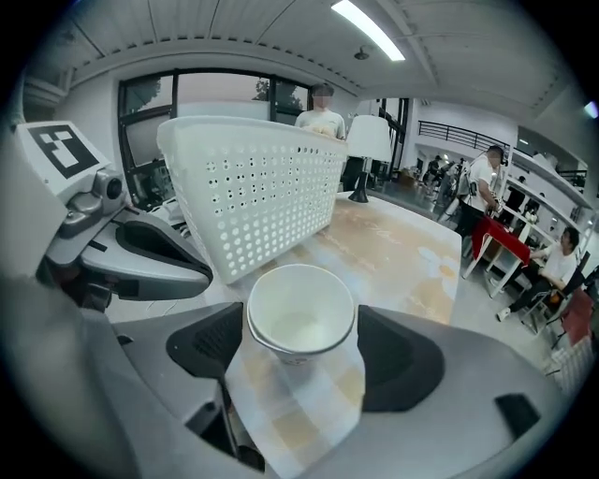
How far does the spot at column 229, row 137 lie from the point of view of this shot?
Roughly 11.0cm

How far from the spot at column 229, row 137 is the spot at column 239, row 225?
Roughly 9.9cm

distance camera the spot at column 246, row 189
Roughly 15.3cm

Assess if the spot at column 310, row 268 is at a larger distance from the camera than the spot at column 193, row 207. True or false?
False

Where along the depth axis is the spot at column 428, row 265, counting from the camera?
Roughly 25.3cm

Can you tell me whether the spot at column 239, row 225 or the spot at column 221, row 219 is closer to the camera?
The spot at column 221, row 219

